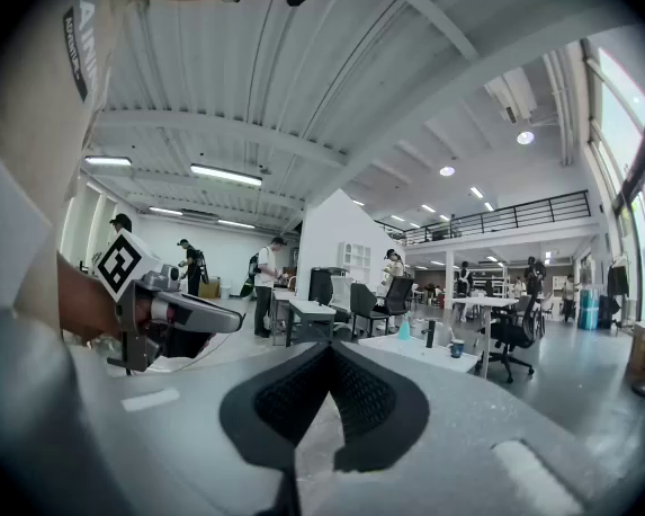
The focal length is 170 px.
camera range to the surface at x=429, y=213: 8.5 m
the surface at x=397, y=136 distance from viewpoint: 1.4 m
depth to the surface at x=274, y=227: 5.7 m
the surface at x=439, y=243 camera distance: 5.7 m
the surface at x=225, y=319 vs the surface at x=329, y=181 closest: the surface at x=225, y=319
